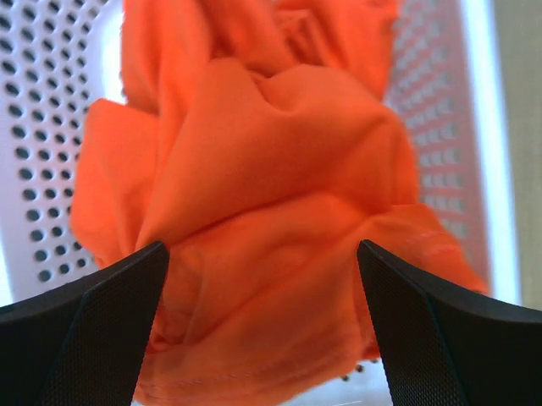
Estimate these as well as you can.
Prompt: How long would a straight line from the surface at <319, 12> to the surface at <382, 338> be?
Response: ~18.4 centimeters

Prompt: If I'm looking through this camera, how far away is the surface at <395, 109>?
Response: ~21.8 centimeters

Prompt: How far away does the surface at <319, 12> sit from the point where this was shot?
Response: ~20.0 centimeters

